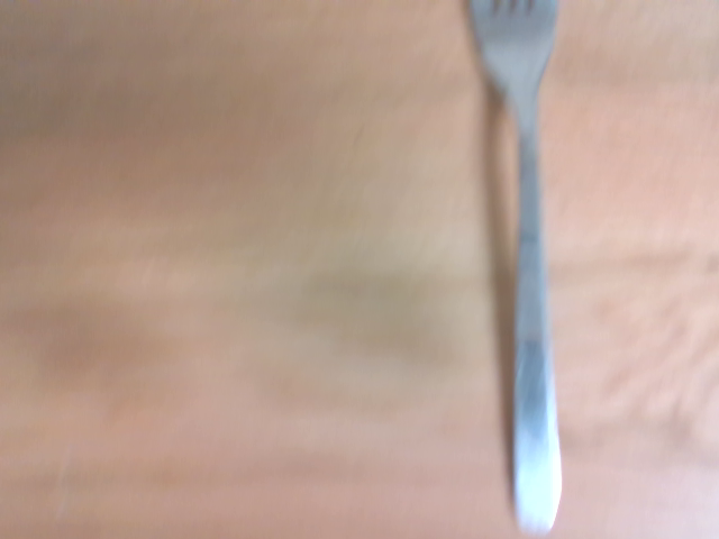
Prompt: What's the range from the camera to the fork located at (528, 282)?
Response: 8.5 inches.

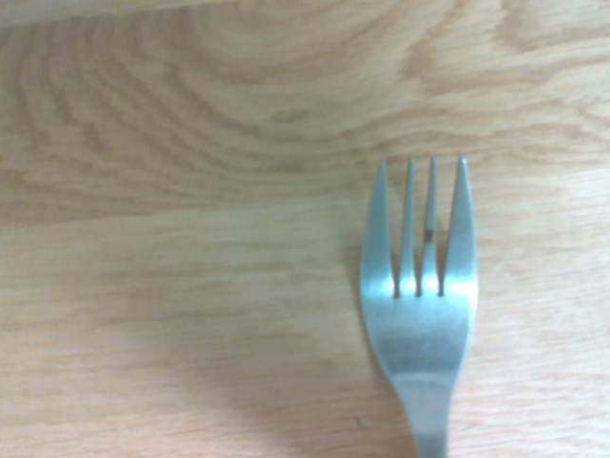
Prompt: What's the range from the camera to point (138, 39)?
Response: 5.7 inches.

